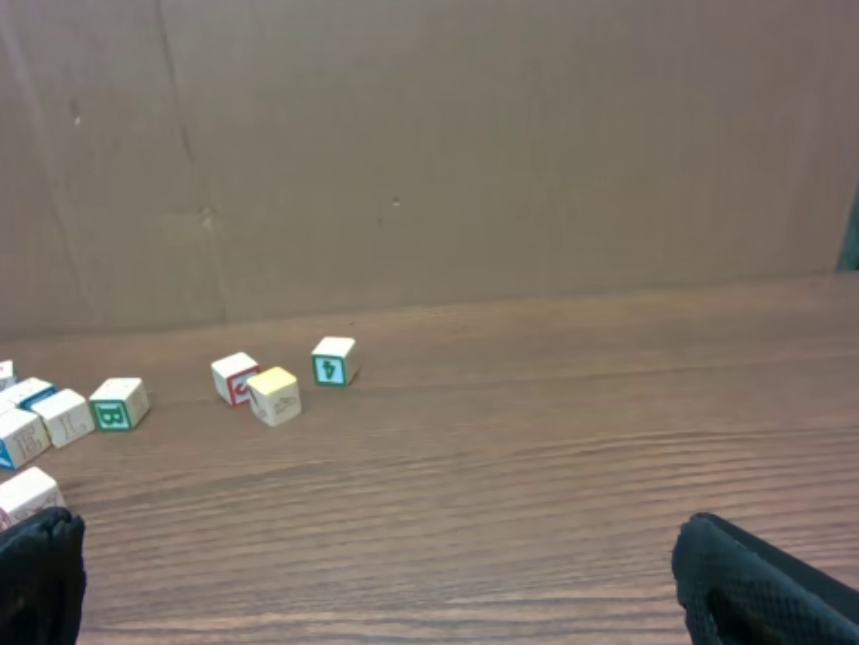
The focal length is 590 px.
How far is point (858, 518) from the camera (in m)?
0.325
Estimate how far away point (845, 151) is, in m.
0.576
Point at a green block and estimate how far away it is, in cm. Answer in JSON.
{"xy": [111, 411], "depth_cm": 45.9}
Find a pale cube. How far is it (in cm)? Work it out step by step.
Location: (276, 402)
Edges: (263, 372), (286, 418)
Span in the image = sqrt((286 - 263)^2 + (418 - 372)^2) = 51 px
Actual span: about 3.9 cm
Depth = focal length * actual span / span in the image = 590 * 3.9 / 51 = 45.1 cm
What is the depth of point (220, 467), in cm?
41.2
